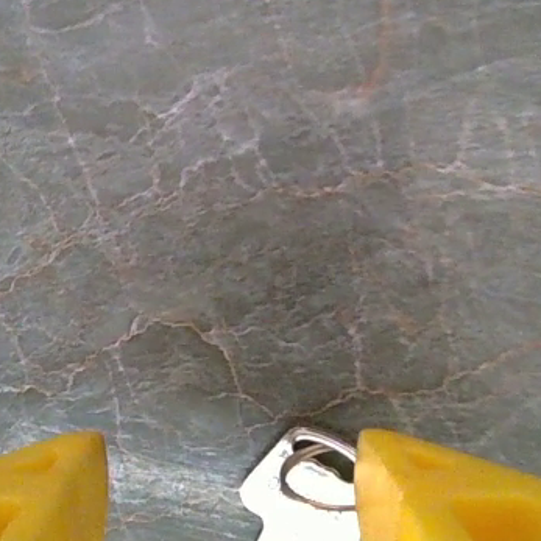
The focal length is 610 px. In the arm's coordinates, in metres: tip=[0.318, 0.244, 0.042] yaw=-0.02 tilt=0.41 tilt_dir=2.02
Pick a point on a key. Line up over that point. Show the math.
Key: at (297, 527)
Spot straight below the gripper: (257, 399)
Error right in the picture: about 0.008 m
Error up in the picture: about -0.025 m
Picture right, in the arm's axes = (cos(yaw), sin(yaw)) = (cos(-0.02), sin(-0.02)) = (1.000, -0.020)
Picture up, in the arm's axes = (-sin(yaw), cos(yaw)) = (0.020, 1.000)
Move = error right * picture right + error up * picture up = 0.008 * (1.000, -0.020) + (-0.025) * (0.020, 1.000) = (0.007, -0.025) m
New position = tip + move = (0.318, 0.244) + (0.007, -0.025) = (0.325, 0.219) m
Length of the move = sqrt(0.007^2 + (-0.025)^2) = 0.026 m
Lined up already (within 0.02 m)? 0.026 >= 0.02, so no
